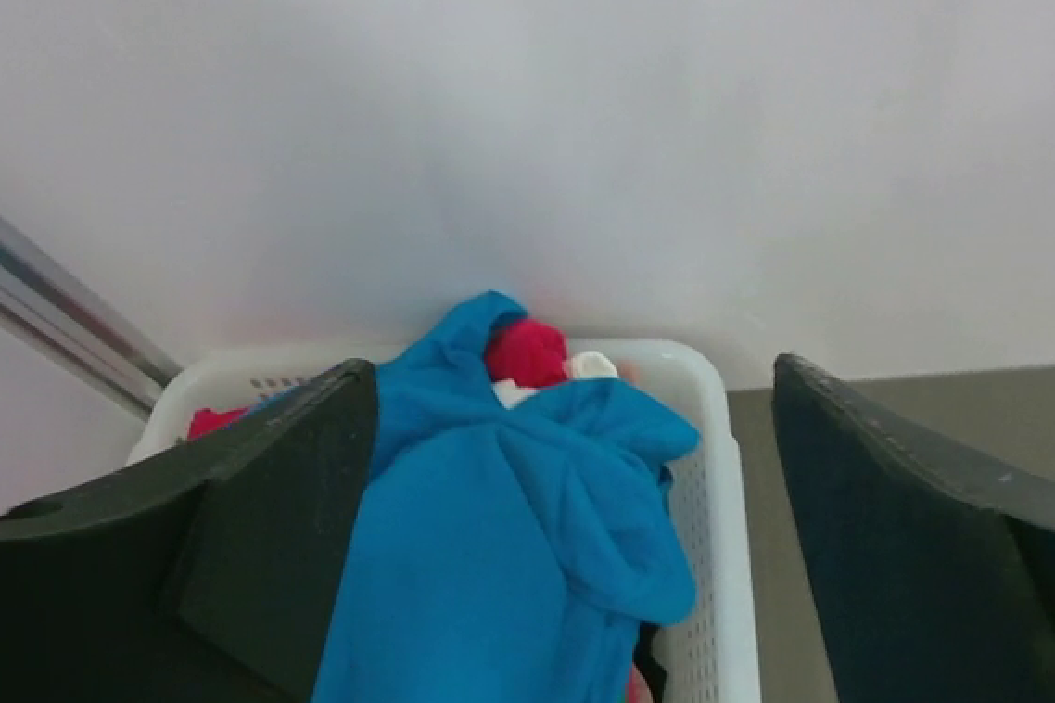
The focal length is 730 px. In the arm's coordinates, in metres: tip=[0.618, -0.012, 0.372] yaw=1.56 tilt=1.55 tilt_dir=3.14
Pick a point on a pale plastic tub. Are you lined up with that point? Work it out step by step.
Pale plastic tub: pixel (709, 653)
Going straight down, the gripper lands at: (653, 676)
Offset right in the picture ≈ 0.029 m
Offset up in the picture ≈ -0.002 m
Picture right, in the arm's axes = (cos(yaw), sin(yaw)) = (cos(1.56), sin(1.56)) = (0.011, 1.000)
Picture up, in the arm's axes = (-sin(yaw), cos(yaw)) = (-1.000, 0.011)
Move = offset right · picture right + offset up · picture up = 0.029 · (0.011, 1.000) + (-0.002) · (-1.000, 0.011) = (0.002, 0.029) m
Target = tip + move = (0.618, -0.012) + (0.002, 0.029) = (0.620, 0.017) m
Length of the move = √(0.002² + 0.029²) = 0.029 m
Lined up (within 0.02 m)? 0.029 ≥ 0.02, so no
